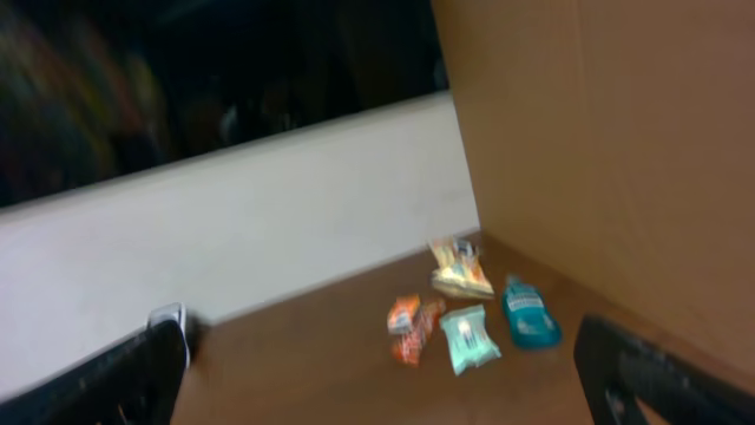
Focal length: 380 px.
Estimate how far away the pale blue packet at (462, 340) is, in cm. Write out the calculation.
Actual size ≈ 6.6 cm
Opposite edges: (449, 346), (486, 331)
Size in the image = √((486 − 449)² + (346 − 331)²) = 40 px
Depth = focal length × actual size / size in the image = 380 × 6.6 / 40 = 62.7 cm
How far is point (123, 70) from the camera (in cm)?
78.2
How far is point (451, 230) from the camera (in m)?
1.05
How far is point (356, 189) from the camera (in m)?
0.95
